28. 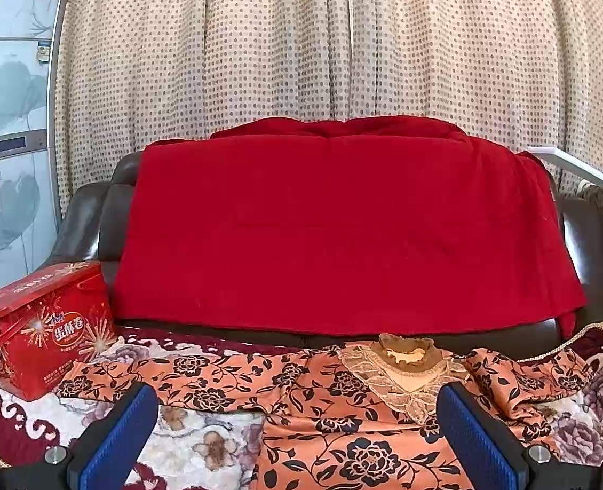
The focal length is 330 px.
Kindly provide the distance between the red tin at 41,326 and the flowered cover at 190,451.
38.4 centimetres.
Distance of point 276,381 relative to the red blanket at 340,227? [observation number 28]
37.1 centimetres.
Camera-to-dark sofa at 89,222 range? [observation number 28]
97.0 centimetres.
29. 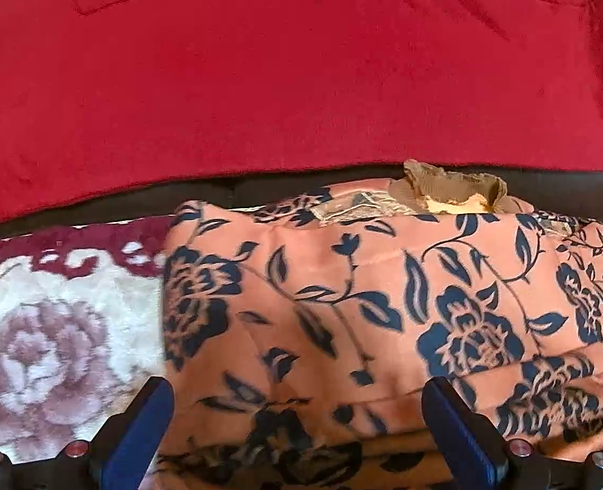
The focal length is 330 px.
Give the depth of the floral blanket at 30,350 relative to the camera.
17.4 centimetres.
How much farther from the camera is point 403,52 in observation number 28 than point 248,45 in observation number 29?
59.6 centimetres.
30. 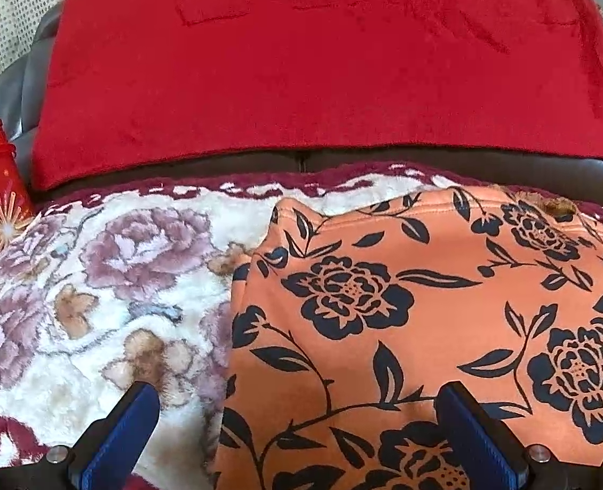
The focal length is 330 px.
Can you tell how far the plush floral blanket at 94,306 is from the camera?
22.2 centimetres.
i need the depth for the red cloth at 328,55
41.3 centimetres.
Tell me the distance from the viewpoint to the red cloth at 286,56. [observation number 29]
29.2 centimetres.
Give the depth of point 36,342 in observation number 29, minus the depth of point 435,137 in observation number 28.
-66.7 centimetres.
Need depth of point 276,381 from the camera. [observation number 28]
53.5 centimetres.
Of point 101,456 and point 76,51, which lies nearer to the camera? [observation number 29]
Point 101,456.
